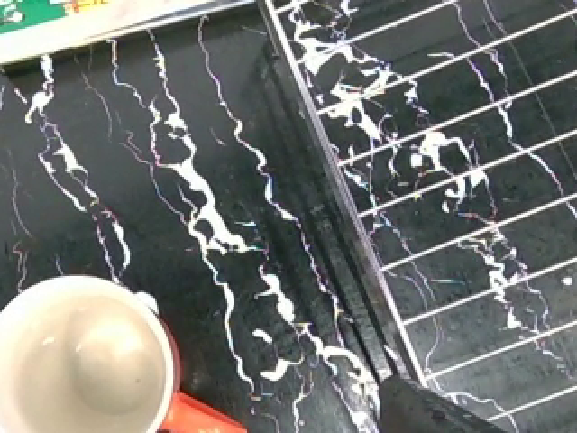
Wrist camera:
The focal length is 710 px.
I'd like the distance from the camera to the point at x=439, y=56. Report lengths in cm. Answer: 42.5cm
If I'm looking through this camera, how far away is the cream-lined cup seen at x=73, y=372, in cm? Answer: 36.5cm
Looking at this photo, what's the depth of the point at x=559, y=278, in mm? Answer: 402mm
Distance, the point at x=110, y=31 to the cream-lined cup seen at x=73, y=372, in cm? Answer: 19.6cm
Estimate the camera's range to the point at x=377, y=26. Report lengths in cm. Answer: 42.7cm
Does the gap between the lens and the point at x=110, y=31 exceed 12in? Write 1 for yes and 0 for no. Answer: 1
